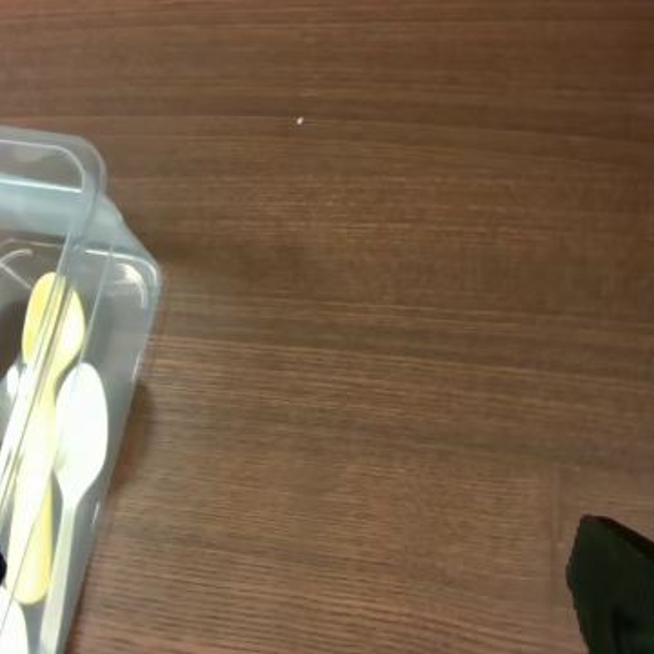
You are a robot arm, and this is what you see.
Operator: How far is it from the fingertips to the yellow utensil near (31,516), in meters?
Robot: The yellow utensil near (31,516) is 0.227 meters away.
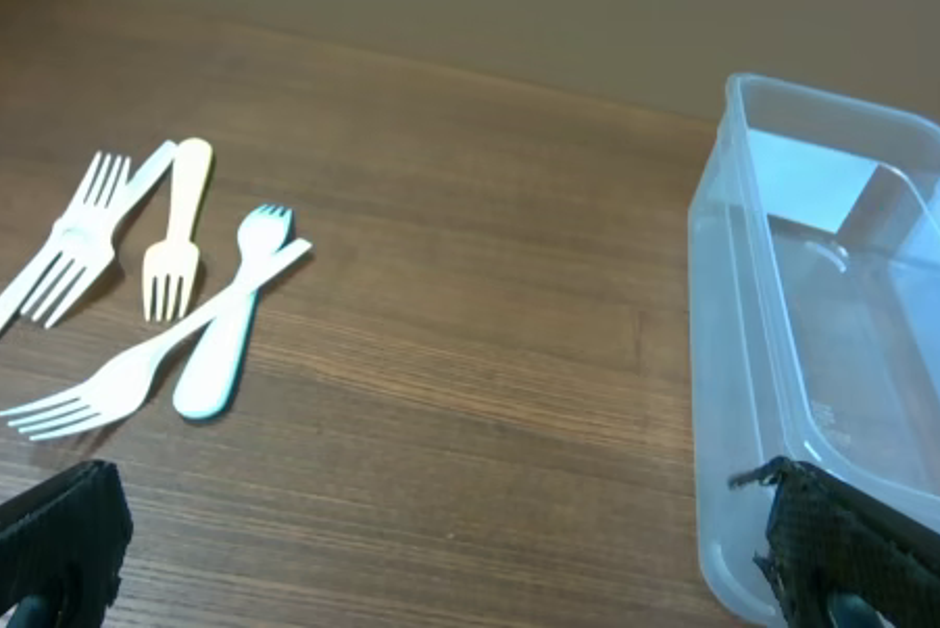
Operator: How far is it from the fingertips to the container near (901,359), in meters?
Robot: The container near (901,359) is 0.387 meters away.
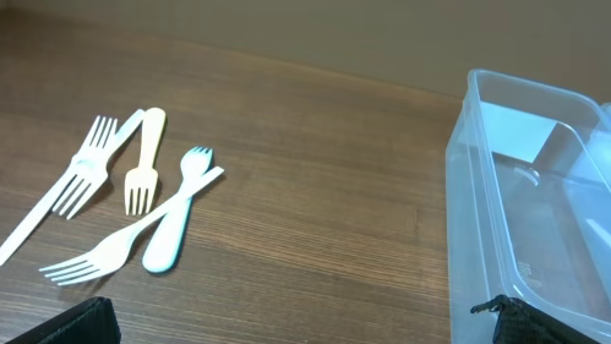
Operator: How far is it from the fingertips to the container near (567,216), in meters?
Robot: The container near (567,216) is 0.411 meters away.
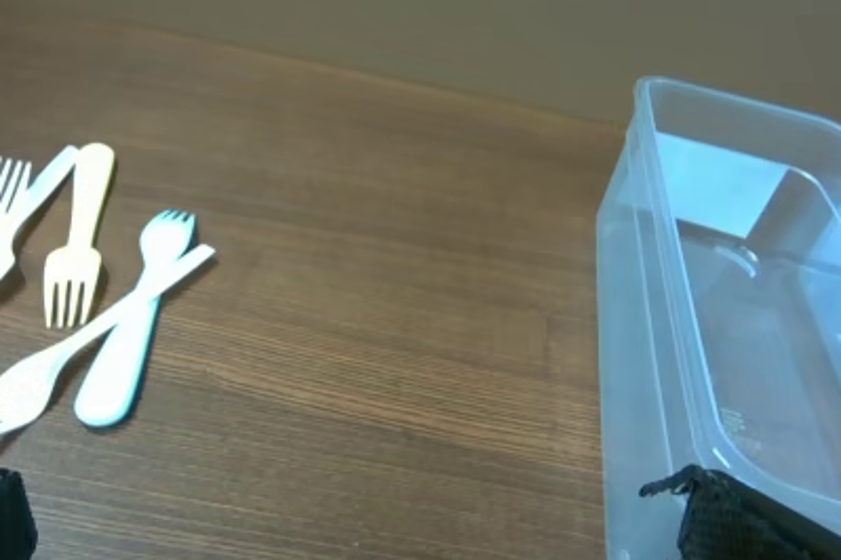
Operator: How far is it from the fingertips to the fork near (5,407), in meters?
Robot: The fork near (5,407) is 0.235 meters away.
